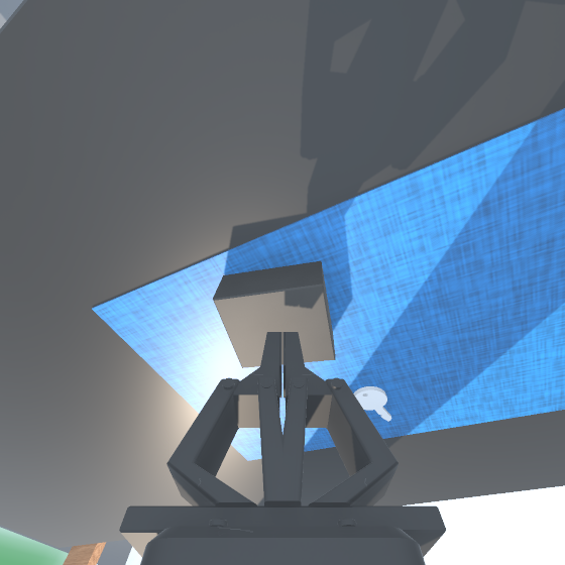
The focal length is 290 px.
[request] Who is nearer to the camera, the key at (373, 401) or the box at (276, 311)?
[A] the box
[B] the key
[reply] A
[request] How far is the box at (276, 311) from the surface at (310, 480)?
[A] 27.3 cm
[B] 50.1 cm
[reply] A
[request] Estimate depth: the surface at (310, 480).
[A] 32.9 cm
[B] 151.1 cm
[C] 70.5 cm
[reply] A
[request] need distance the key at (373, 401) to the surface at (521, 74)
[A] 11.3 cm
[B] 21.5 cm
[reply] B
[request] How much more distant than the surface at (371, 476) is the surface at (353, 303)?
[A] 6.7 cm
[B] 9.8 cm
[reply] B
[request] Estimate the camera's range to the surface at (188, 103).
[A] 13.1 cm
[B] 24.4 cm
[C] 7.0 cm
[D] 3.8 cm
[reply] A
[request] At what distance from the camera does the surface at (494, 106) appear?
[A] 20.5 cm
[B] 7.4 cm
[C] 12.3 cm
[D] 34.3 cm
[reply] C
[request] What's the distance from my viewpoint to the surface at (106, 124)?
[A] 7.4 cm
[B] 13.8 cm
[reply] B
